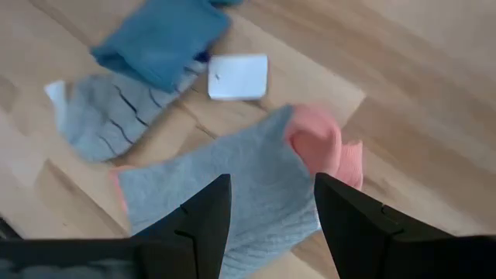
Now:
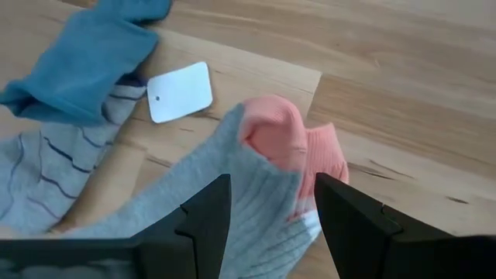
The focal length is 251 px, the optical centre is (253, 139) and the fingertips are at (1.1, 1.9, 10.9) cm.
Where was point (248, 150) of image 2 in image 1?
[288, 148]
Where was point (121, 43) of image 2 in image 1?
[199, 23]
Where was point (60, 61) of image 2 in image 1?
[145, 29]
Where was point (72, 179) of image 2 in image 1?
[133, 128]
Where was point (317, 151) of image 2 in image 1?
[345, 164]
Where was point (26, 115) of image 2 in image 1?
[108, 66]
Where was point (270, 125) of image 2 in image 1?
[312, 135]
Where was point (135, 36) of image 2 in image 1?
[210, 16]
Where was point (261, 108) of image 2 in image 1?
[307, 118]
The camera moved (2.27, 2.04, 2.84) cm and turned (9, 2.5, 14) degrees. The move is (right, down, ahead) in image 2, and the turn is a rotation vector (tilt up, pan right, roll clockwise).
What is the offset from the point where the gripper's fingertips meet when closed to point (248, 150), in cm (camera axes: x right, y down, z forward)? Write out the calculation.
In image 1: (288, 148)
Lens distortion: small
Corrected for the turn = (288, 148) rotated by (-9, -2.5, -14) degrees = (283, 180)
Parallax in x = 283 - 248 = 35 px
Pixels from centre = 283 - 253 = 30 px
Depth = (focal length * move right - pixels from centre * move ahead) / parallax = (251 * 2.27 - 30 * 2.84) / 35 = (569.77 - 85.2) / 35 = 484.57 / 35 = 13.8 cm
Right of the camera = (x - centre x) * depth / focal length = (248 - 253) * 13.8 / 251 = -0.3 cm
Down from the camera = (y - centre y) * depth / focal length = (150 - 139) * 13.8 / 251 = 0.6 cm
From the fingertips = (right, down, depth) - fingertips = (-0.3, 0.6, 13.8) - (1.1, 1.9, 10.9) = (-1.4, -1.3, 2.9) cm
Is that point where the fingertips would close? no
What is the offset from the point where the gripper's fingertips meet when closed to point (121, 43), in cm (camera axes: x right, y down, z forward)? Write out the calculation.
In image 1: (199, 23)
Lens distortion: small
Corrected for the turn = (199, 23) rotated by (-9, -2.5, -14) degrees = (170, 83)
Parallax in x = 170 - 121 = 49 px
Pixels from centre = 170 - 253 = -83 px
Depth = (focal length * move right - pixels from centre * move ahead) / parallax = (251 * 2.27 - (-83) * 2.84) / 49 = (569.77 - (-235.72)) / 49 = 805.49 / 49 = 16.4 cm
Right of the camera = (x - centre x) * depth / focal length = (121 - 253) * 16.4 / 251 = -8.6 cm
Down from the camera = (y - centre y) * depth / focal length = (43 - 139) * 16.4 / 251 = -6.3 cm
From the fingertips = (right, down, depth) - fingertips = (-8.6, -6.3, 16.4) - (1.1, 1.9, 10.9) = (-9.7, -8.2, 5.5) cm
Is that point where the fingertips would close? no
